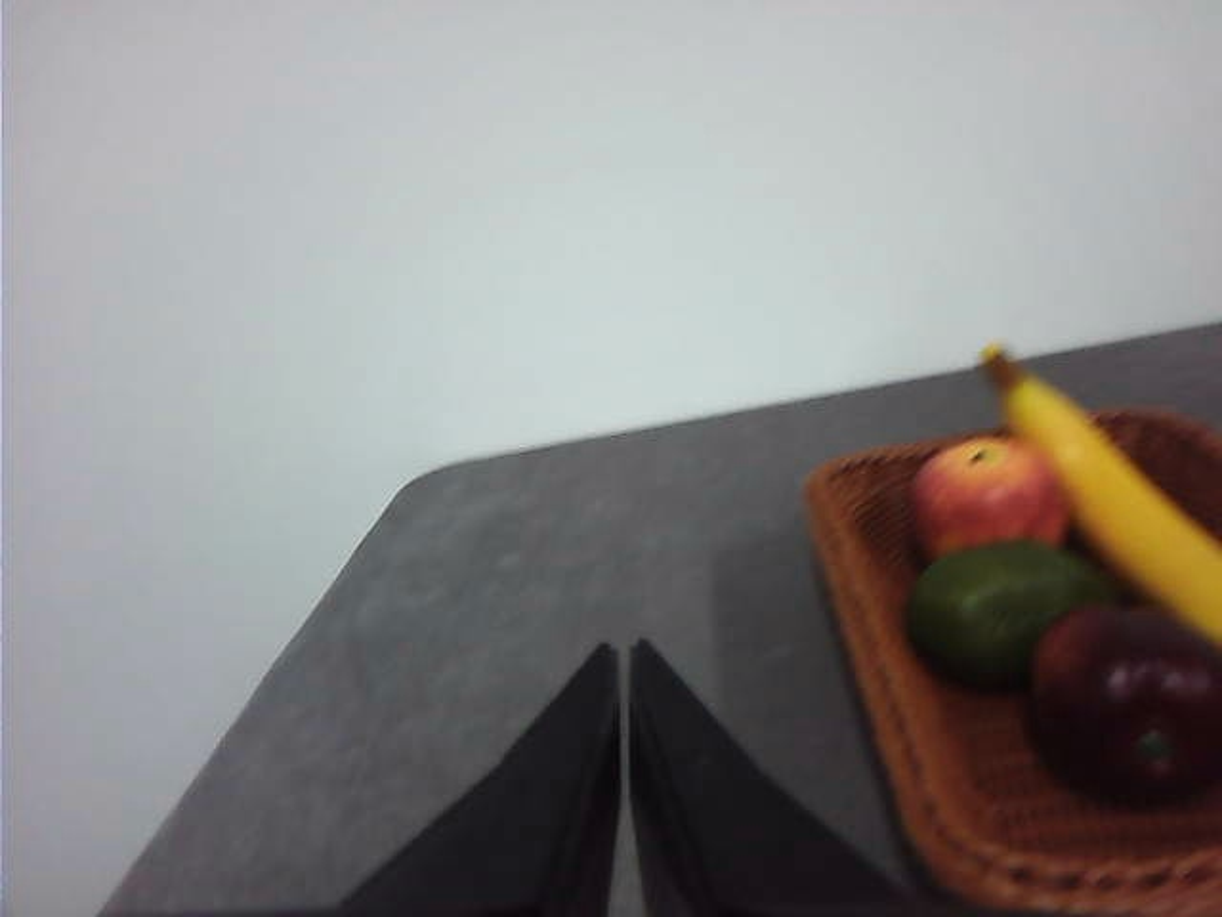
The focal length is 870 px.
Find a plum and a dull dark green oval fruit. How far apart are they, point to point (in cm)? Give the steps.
Plum: pixel (1127, 698), depth ≈ 27.7 cm
Dull dark green oval fruit: pixel (993, 608), depth ≈ 34.0 cm
Gap across the image ≈ 2.4 cm
Depth gap = 34.0 - 27.7 = 6.3 cm
Straight-line distance = sqrt(gap across the image^2 + depth gap^2) = sqrt(2.4^2 + 6.3^2) = 6.7 cm
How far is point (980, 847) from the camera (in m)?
0.234
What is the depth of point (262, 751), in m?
0.451
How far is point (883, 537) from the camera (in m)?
0.468
